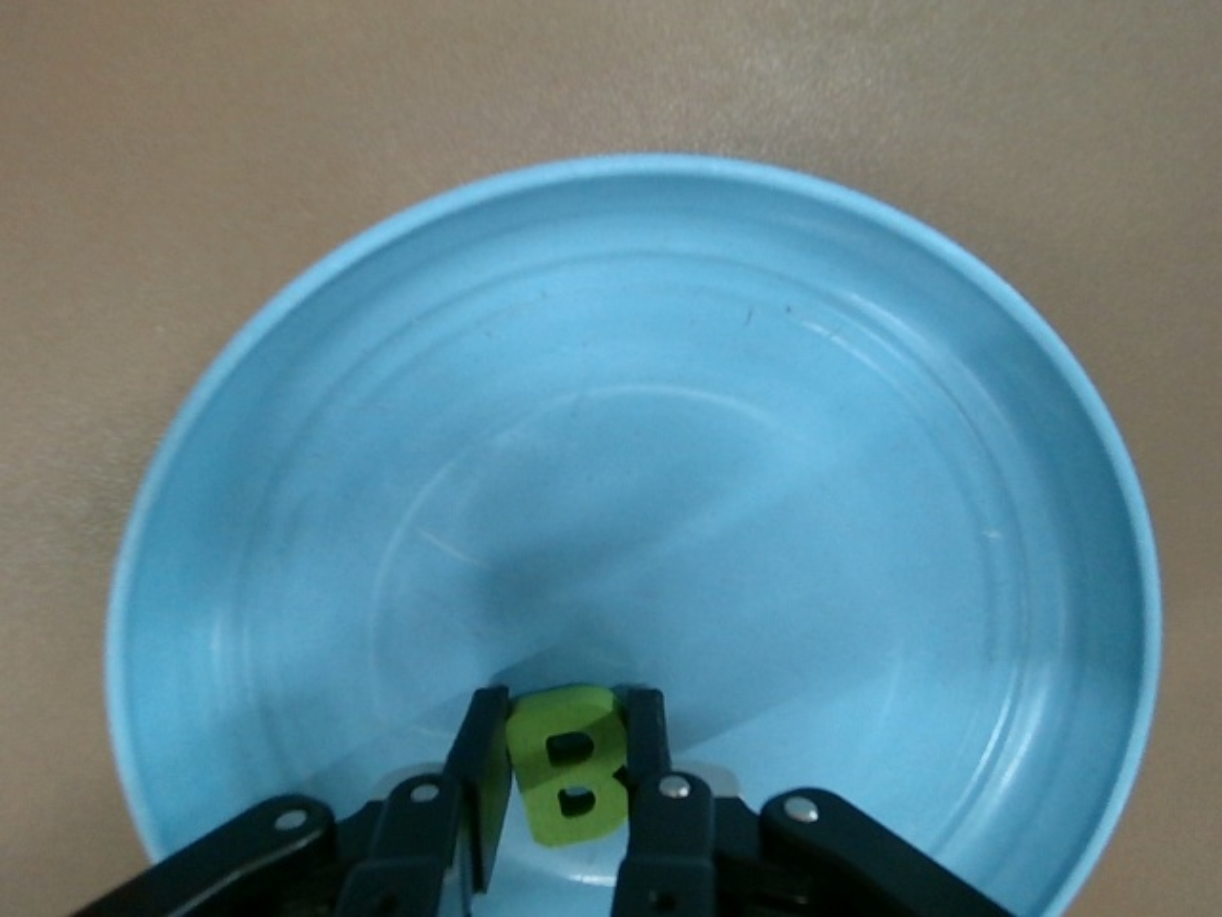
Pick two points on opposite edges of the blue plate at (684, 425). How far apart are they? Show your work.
Real span ≈ 18.0 cm
Edge pixels: (144, 486), (1153, 555)
Span in the image = √((1153 - 144)² + (555 - 486)²) = 1011 px
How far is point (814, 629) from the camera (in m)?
0.158
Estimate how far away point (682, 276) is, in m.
0.138
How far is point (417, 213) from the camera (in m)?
0.117
